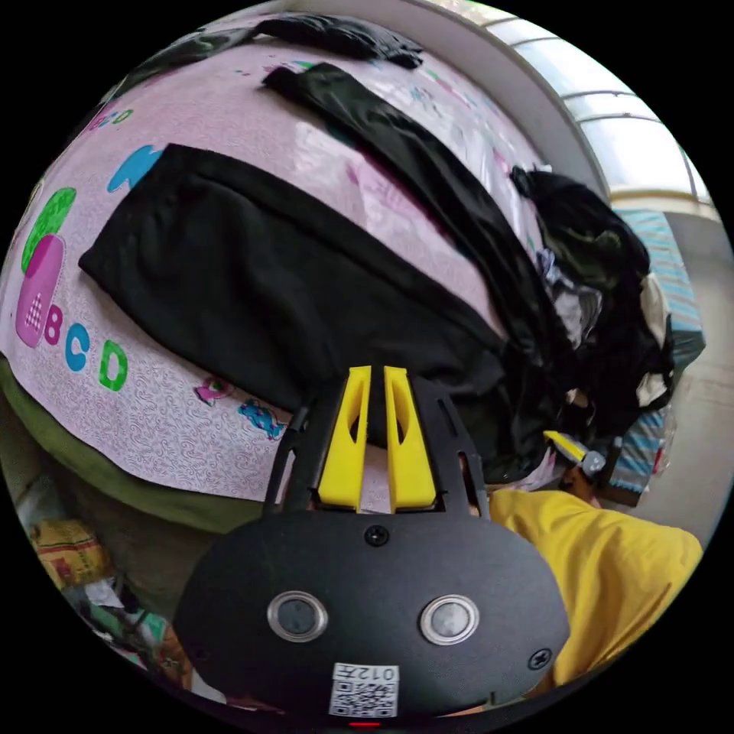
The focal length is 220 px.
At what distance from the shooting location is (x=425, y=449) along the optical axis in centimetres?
7.8

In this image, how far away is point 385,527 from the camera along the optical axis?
48mm

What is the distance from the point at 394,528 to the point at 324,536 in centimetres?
1.8

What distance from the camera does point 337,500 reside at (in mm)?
61

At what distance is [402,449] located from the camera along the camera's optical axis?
77 mm

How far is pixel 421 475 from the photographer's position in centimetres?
6.8

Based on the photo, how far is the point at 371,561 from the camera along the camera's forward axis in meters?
0.041

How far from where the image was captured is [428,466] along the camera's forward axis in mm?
71

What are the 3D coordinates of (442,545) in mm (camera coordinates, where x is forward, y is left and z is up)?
(43, -18, -45)

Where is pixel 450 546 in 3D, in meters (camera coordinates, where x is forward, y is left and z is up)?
(0.043, -0.020, -0.045)

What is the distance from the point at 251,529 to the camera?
4.5 cm

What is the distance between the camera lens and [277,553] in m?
0.040

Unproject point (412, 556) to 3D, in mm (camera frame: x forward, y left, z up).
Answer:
(41, -10, -46)
